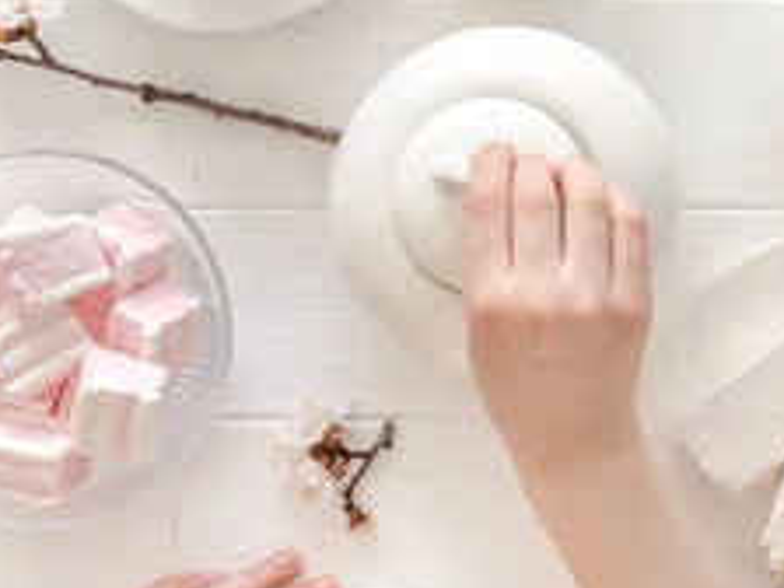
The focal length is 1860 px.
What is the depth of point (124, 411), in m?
0.848
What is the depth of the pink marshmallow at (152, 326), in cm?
86.6
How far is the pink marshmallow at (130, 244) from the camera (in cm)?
87.9
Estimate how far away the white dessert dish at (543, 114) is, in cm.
81.5
